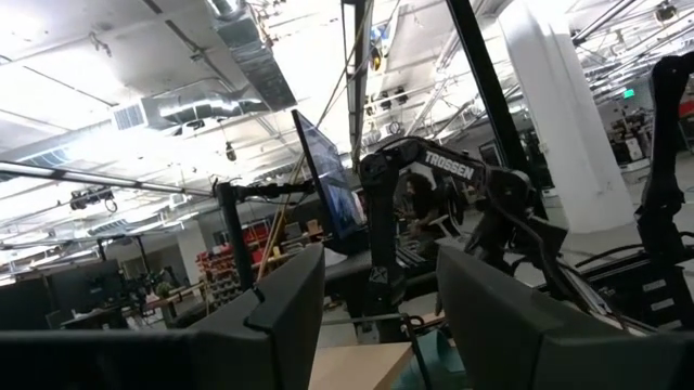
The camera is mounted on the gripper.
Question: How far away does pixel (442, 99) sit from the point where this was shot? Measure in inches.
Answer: 191.3 inches.

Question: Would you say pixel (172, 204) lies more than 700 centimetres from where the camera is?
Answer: Nope.

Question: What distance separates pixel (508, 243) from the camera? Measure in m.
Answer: 0.557 metres.

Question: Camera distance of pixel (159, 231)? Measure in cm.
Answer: 509.3 centimetres.

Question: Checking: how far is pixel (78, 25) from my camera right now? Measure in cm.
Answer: 296.8 centimetres.

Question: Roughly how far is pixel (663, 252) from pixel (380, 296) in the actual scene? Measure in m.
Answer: 0.587 metres.

